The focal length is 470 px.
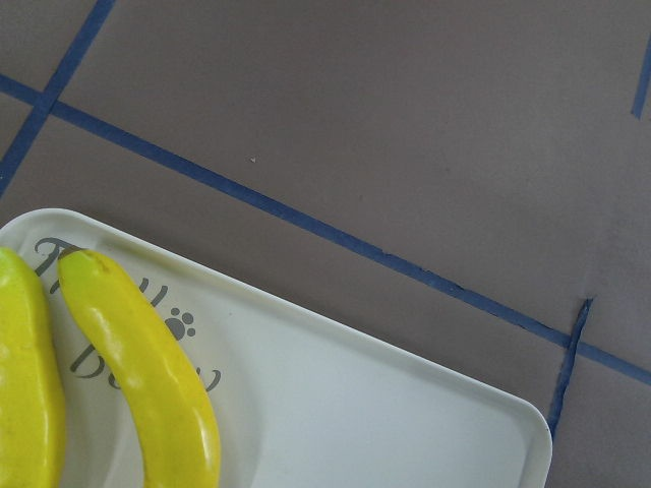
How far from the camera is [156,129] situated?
0.994 ft

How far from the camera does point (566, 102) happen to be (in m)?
0.39

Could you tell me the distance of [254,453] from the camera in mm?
292

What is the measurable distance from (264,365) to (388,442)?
9.7 centimetres

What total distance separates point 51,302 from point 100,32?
0.17 m

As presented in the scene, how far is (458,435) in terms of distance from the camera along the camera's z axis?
325 millimetres

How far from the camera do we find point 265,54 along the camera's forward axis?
328mm

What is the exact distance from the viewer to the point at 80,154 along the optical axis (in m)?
0.29

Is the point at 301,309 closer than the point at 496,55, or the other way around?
the point at 301,309

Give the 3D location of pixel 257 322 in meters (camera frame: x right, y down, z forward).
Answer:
(-0.043, 0.049, 0.302)

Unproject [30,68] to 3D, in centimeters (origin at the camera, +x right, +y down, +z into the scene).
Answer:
(-18.2, -10.9, 28.9)

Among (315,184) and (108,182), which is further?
(315,184)

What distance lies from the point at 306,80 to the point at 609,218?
0.27 metres

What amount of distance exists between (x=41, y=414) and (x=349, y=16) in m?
0.32

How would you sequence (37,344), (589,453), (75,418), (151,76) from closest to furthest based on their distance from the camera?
(37,344), (75,418), (151,76), (589,453)

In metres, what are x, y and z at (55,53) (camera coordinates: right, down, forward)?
(-0.169, -0.121, 0.294)

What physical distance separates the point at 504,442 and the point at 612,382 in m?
0.11

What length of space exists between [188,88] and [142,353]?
17.2 centimetres

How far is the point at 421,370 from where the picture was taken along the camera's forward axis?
1.059 ft

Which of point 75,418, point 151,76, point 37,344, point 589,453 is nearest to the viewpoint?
point 37,344

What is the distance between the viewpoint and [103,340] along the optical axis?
0.815 feet

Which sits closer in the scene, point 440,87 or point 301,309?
point 301,309

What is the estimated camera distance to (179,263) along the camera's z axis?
291 millimetres
